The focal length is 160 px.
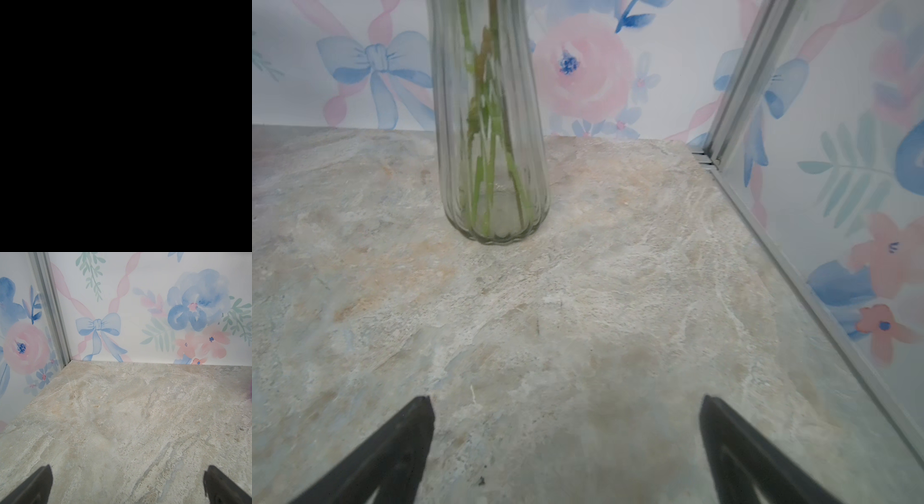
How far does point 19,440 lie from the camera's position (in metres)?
0.27

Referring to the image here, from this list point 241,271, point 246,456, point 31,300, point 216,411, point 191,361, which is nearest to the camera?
point 246,456

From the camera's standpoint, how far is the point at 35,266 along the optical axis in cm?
41.2

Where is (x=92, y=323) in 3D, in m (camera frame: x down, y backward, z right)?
(-0.155, -0.491, -0.103)

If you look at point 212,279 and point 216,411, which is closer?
point 216,411

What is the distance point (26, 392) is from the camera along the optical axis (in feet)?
1.34

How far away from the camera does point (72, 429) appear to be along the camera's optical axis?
0.28 metres

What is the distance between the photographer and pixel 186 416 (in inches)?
11.39

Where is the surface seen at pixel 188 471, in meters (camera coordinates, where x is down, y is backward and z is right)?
(0.117, -0.209, 0.083)

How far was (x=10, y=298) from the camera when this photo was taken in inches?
14.16

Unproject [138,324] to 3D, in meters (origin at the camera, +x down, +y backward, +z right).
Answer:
(-0.143, -0.466, 0.036)

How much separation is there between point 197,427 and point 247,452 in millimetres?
73

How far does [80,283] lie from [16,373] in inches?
10.76

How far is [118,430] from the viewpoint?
0.27m

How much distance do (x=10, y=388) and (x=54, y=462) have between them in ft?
0.74

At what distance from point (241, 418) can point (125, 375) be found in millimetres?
263

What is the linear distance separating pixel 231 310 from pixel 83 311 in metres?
0.40

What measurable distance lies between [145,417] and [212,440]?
11.4cm

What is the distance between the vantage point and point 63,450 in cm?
24.6

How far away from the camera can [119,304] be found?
1.483 ft

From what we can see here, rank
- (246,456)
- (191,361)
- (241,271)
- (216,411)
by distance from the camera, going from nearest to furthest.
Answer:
(246,456) → (216,411) → (241,271) → (191,361)

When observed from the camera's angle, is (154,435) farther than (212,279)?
No

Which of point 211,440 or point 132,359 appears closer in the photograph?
point 211,440
